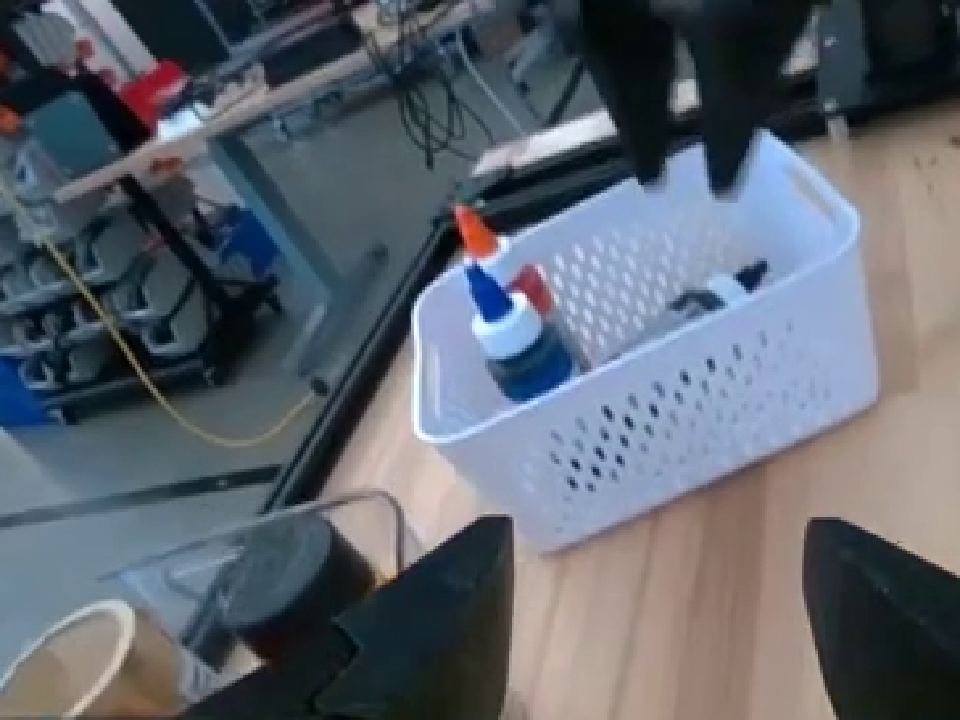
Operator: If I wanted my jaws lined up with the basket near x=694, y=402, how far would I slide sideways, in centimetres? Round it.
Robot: 3 centimetres to the right
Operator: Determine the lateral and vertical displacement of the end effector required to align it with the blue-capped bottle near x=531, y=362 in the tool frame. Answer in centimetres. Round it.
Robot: 3 centimetres to the left / 5 centimetres down
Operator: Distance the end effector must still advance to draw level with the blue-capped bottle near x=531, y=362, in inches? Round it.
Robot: 10 inches
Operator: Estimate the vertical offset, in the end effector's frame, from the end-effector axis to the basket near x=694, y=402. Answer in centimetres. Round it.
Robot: 6 centimetres down
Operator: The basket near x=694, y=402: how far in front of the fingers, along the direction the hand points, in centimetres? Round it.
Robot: 23 centimetres
